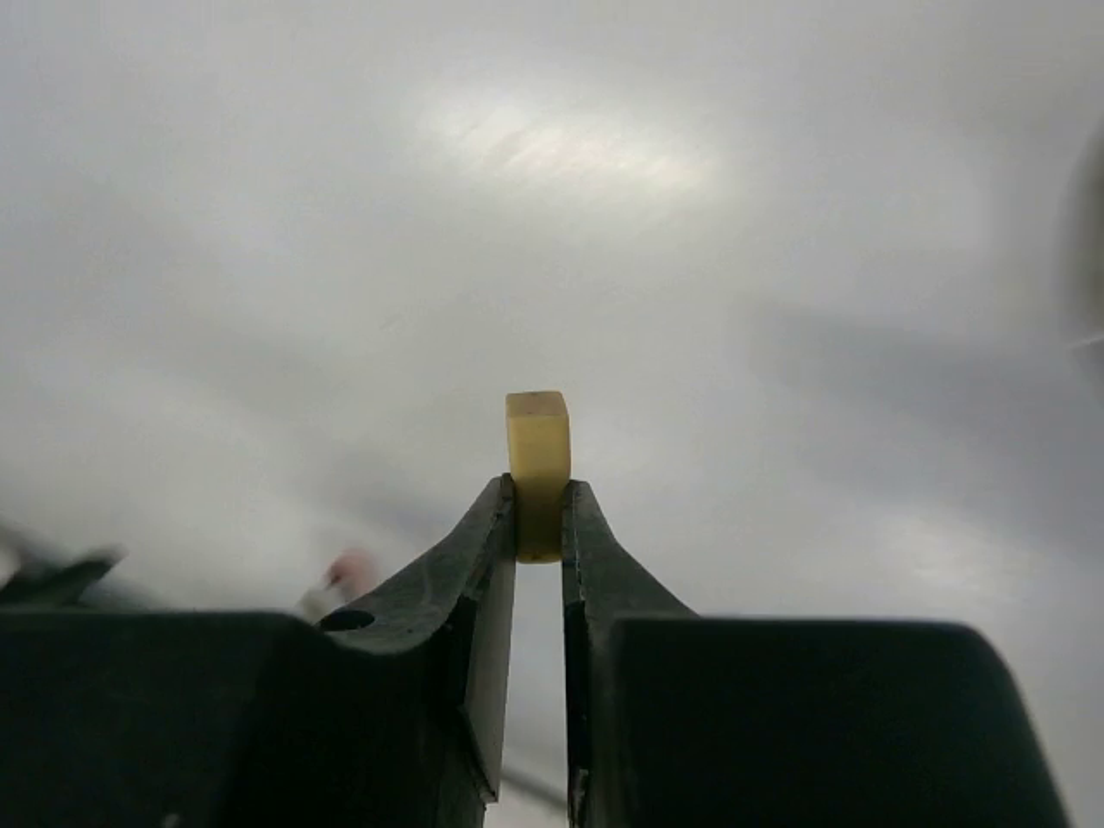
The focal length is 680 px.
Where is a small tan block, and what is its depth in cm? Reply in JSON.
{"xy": [537, 447], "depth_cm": 14.1}
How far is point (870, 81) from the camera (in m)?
0.257
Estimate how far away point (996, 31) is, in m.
0.239
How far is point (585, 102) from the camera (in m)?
0.298
